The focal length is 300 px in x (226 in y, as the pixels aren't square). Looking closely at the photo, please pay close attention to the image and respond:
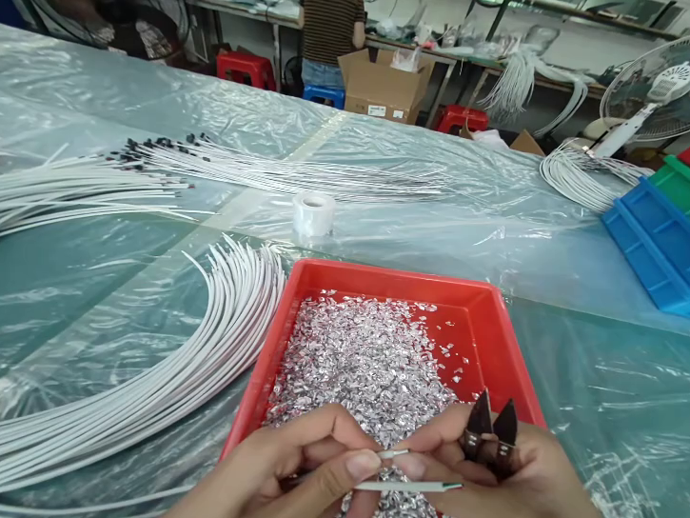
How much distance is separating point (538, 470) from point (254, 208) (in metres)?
0.51

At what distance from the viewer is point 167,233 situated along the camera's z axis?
1.448 ft

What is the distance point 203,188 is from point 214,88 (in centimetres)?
58.8

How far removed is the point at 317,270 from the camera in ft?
1.16

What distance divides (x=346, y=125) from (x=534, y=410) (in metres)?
0.91

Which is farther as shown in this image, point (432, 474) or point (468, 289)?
point (468, 289)

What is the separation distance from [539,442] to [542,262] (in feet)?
1.54

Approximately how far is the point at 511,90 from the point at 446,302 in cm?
231.9

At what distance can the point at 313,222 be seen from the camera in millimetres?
471

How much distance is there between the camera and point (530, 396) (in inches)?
9.26

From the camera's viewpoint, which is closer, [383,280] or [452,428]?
[452,428]

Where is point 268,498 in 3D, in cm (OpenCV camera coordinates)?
(-3.5, 14.1, 11.6)

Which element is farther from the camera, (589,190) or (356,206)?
(589,190)

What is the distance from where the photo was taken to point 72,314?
0.32m

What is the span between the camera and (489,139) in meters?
1.38

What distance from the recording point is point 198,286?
0.37 m

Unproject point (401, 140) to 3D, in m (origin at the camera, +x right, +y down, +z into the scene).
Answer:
(0.151, -0.406, 0.839)

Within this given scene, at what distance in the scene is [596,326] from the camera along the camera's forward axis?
0.39 m

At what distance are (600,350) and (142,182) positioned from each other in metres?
0.74

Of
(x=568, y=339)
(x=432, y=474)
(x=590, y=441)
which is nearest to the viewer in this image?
(x=432, y=474)

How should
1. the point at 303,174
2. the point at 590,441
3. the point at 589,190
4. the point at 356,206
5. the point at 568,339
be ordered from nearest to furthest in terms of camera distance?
1. the point at 590,441
2. the point at 568,339
3. the point at 356,206
4. the point at 303,174
5. the point at 589,190

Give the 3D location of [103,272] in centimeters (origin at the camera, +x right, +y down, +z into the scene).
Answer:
(-28.4, 2.3, 37.2)

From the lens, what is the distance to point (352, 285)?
375mm
